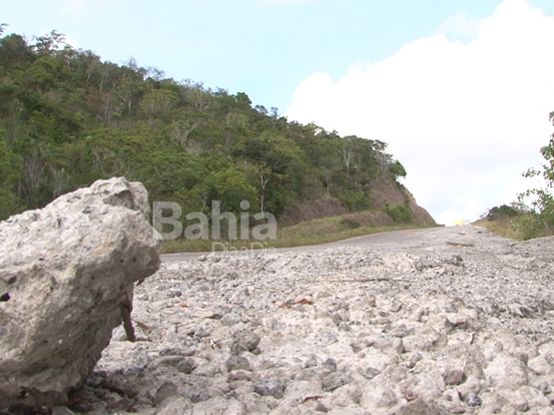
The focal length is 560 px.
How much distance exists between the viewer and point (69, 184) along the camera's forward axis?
2372cm

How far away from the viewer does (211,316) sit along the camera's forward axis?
597 cm

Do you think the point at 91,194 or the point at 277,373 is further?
the point at 277,373

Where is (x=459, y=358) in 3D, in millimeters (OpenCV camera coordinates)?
(1423, 1178, 4287)

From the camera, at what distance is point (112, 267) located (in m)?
2.73

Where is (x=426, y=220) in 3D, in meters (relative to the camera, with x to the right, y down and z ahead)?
(18.86, 1.70, 69.52)

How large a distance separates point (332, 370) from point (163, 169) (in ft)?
88.3

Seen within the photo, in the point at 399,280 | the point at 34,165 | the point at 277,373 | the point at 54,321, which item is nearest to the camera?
the point at 54,321

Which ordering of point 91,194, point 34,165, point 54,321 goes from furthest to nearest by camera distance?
point 34,165, point 91,194, point 54,321

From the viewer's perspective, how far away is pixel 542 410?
11.2 ft

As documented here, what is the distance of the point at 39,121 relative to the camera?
32.9 m

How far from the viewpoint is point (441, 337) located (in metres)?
4.69

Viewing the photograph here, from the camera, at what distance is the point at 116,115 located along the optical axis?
161ft

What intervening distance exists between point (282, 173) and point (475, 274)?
1439 inches

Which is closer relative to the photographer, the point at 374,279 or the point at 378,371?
the point at 378,371

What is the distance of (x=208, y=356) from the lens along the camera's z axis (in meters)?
4.44

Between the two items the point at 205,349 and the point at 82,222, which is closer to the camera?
the point at 82,222

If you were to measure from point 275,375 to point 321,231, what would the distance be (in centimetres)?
3273

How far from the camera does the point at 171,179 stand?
97.7 feet

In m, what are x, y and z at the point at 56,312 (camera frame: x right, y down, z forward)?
(-1.01, 0.48, 2.60)

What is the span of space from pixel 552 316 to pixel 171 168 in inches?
1034

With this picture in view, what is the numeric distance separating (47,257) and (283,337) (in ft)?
9.04

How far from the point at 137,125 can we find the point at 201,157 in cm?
937
